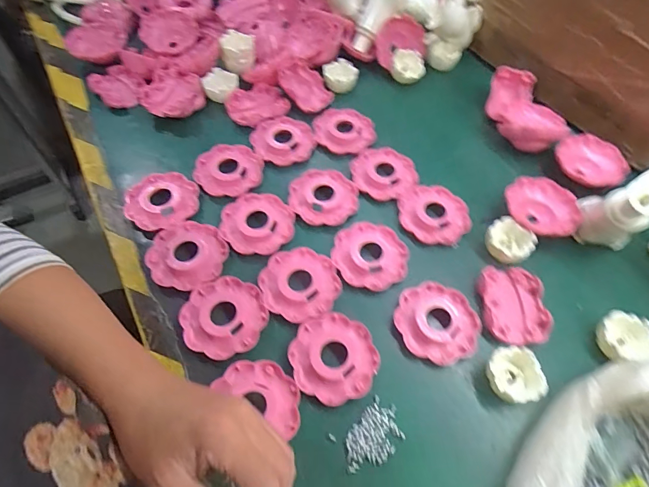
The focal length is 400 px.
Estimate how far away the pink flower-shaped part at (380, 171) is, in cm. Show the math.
Endpoints: (350, 174), (417, 174)
Physical size ≈ 9.0 cm
Size in pixels = 417 - 350 = 67 px
Distance = focal length × physical size / size in pixels = 400 × 9.0 / 67 = 53.7 cm
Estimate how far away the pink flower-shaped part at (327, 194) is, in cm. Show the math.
Endpoints: (288, 197), (358, 197)
Physical size ≈ 9.1 cm
Size in pixels = 358 - 288 = 70 px
Distance = focal length × physical size / size in pixels = 400 × 9.1 / 70 = 52.0 cm
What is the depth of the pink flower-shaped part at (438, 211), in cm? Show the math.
Endpoints: (398, 217), (470, 217)
Physical size ≈ 9.3 cm
Size in pixels = 470 - 398 = 72 px
Distance = focal length × physical size / size in pixels = 400 × 9.3 / 72 = 51.7 cm
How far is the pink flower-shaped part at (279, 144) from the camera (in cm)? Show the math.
Endpoints: (249, 141), (316, 141)
Physical size ≈ 9.4 cm
Size in pixels = 316 - 249 = 67 px
Distance = focal length × physical size / size in pixels = 400 × 9.4 / 67 = 56.1 cm
